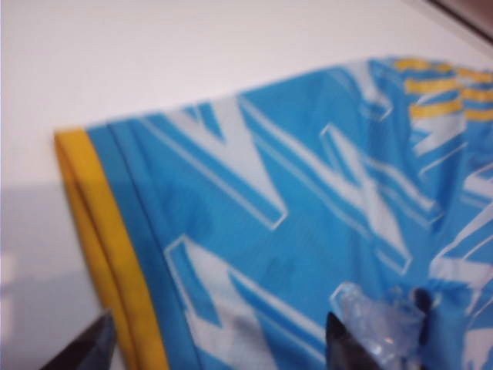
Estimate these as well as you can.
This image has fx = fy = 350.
<question>How far am I from the yellow cuff @ (108, 255), measured at the fingertips (cm)? Just the number.</question>
<answer>6.6</answer>
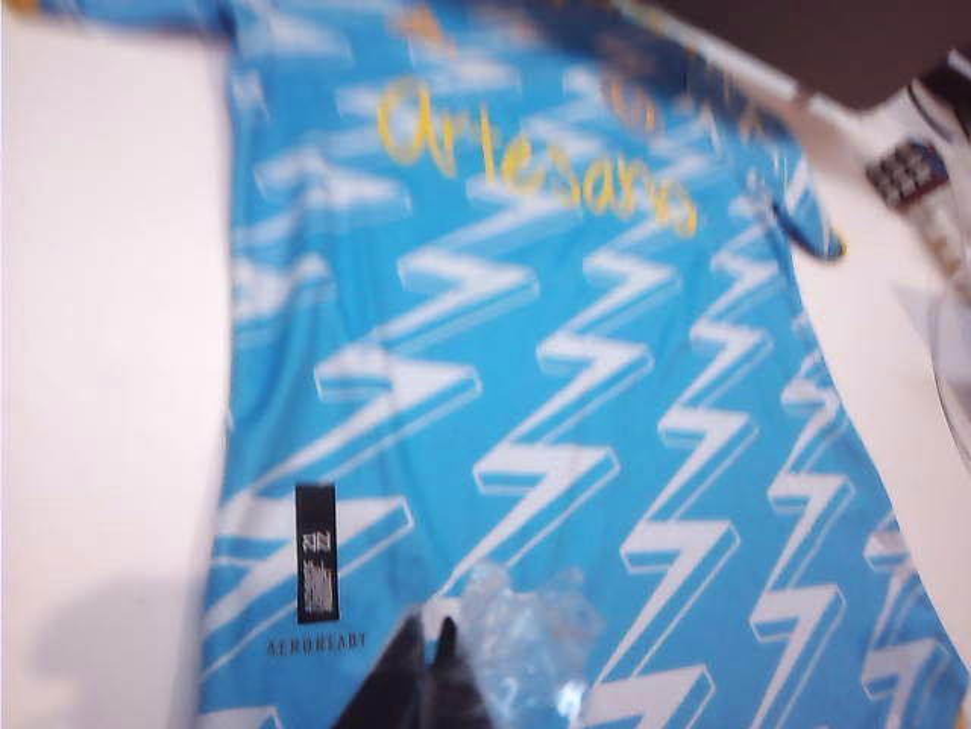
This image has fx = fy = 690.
<question>How far am I from the small black label @ (316, 552), measured at the fingertips (cm)? Just the number.</question>
<answer>19.4</answer>
